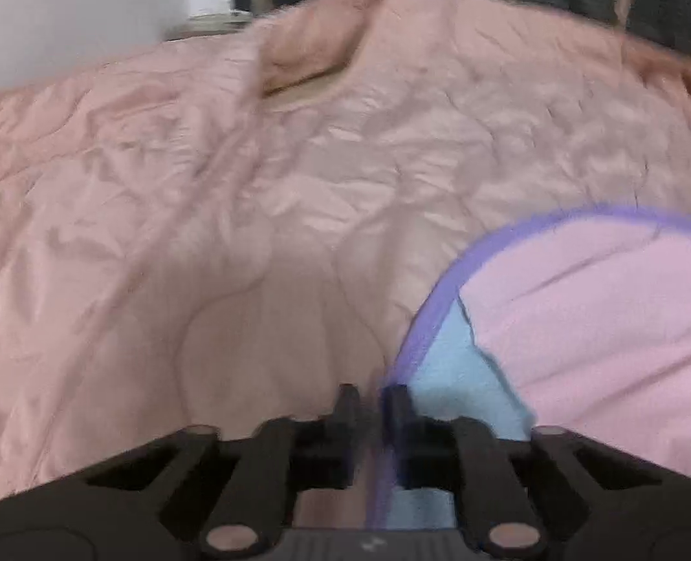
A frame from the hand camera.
Query: Which of point <416, 454> and point <183, 240> is the camera farther from?
Result: point <183, 240>
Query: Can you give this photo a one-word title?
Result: Fabric
Query: Is the spot located at <183, 226> more remote from the camera than point <513, 103>? True or false?
Result: false
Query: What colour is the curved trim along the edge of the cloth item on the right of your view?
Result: The curved trim is purple.
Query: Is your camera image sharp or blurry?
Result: The image is rather blurry, with soft detail throughout.
